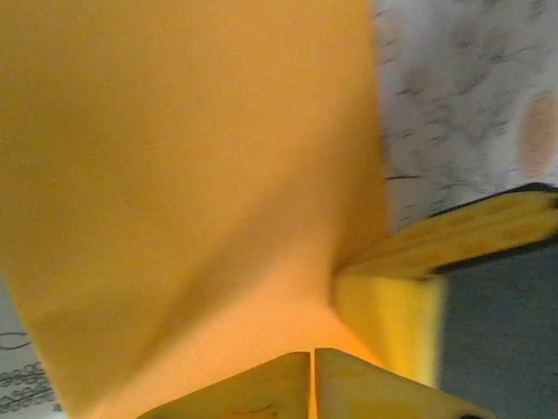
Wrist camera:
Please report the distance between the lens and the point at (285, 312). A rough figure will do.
12 cm.
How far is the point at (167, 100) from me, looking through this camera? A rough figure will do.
9 cm.
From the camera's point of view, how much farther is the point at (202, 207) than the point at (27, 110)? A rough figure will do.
2 cm.
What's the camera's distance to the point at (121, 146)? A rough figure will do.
9 cm.
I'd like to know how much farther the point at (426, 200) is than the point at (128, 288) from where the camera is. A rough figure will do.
5 cm.
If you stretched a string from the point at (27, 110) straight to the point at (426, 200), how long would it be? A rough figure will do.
12 cm.
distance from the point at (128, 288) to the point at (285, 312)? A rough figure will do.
4 cm.
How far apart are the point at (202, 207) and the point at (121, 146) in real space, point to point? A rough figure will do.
2 cm.
